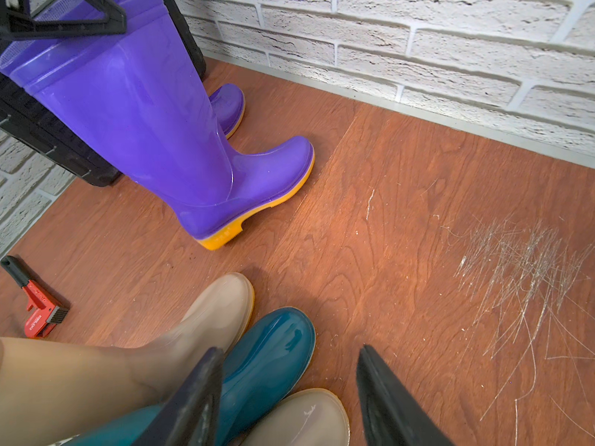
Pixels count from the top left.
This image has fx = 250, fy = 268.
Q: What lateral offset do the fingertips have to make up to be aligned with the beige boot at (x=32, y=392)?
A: left: 161 mm
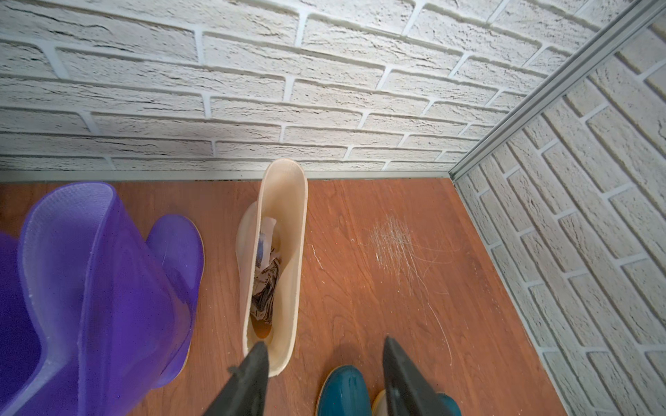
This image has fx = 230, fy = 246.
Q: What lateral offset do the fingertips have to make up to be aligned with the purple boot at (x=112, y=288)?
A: left: 147 mm
